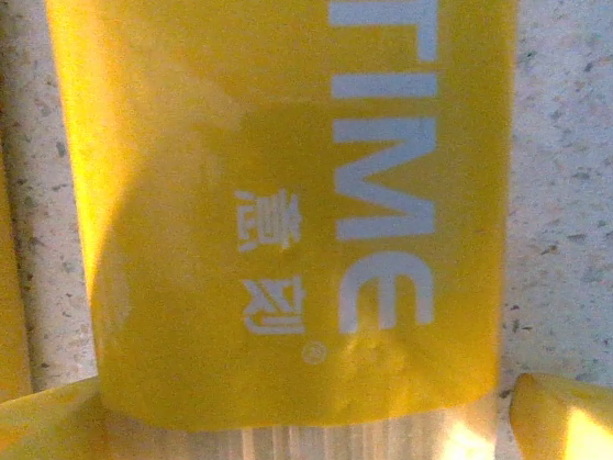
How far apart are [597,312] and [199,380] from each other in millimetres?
82

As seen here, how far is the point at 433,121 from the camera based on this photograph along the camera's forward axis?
0.218 feet

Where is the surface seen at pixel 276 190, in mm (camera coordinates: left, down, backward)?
(5, -6, -66)

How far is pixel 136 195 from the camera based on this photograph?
2.66 inches

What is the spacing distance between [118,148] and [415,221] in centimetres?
4.8

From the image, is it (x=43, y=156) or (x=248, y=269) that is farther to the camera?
(x=43, y=156)

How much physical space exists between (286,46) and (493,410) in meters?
0.086

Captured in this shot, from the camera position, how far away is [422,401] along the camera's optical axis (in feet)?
0.244

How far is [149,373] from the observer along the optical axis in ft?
0.240

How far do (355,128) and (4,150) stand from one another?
3.32 inches

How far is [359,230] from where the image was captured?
68 millimetres

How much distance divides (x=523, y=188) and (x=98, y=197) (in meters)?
0.080

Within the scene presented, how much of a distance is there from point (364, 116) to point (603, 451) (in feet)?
0.207

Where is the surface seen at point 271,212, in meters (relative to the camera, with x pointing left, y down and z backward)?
(0.005, -0.003, -0.067)

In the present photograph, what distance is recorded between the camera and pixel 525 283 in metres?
0.090

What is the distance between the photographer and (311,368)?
7.1cm

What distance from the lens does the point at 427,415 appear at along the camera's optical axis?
2.97 inches

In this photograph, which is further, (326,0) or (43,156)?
(43,156)

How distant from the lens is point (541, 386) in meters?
0.081

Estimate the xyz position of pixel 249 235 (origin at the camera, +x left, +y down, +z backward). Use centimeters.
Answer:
(0.9, 0.1, -6.7)

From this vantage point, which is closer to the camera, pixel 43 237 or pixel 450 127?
pixel 450 127
